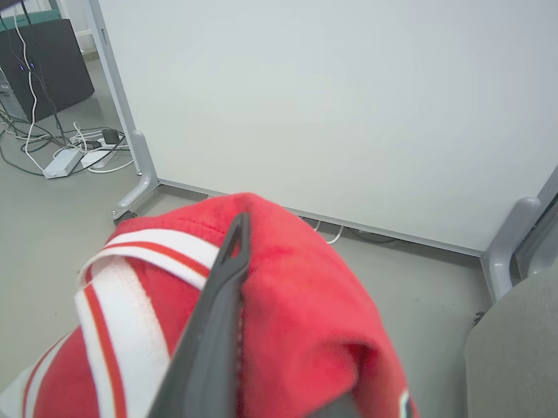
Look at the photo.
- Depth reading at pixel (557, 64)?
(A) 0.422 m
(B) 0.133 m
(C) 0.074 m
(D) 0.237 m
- (A)
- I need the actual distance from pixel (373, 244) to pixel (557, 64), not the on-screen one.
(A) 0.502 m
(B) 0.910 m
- (A)
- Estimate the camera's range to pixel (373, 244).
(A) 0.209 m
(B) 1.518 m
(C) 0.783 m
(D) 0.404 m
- (C)
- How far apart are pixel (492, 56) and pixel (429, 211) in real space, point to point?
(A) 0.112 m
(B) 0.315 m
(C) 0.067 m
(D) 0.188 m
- (B)
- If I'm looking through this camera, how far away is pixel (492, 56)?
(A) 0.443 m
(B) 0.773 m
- (A)
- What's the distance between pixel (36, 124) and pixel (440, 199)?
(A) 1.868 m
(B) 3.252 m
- (A)
